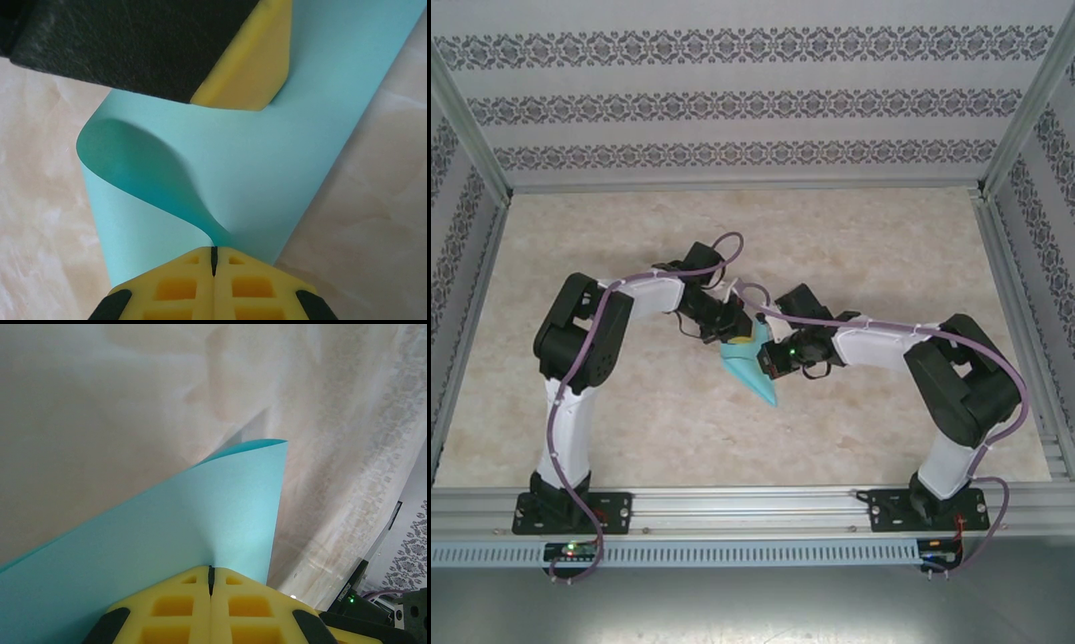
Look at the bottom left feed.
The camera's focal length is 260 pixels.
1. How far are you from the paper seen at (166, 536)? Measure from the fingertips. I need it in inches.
1.3 inches.
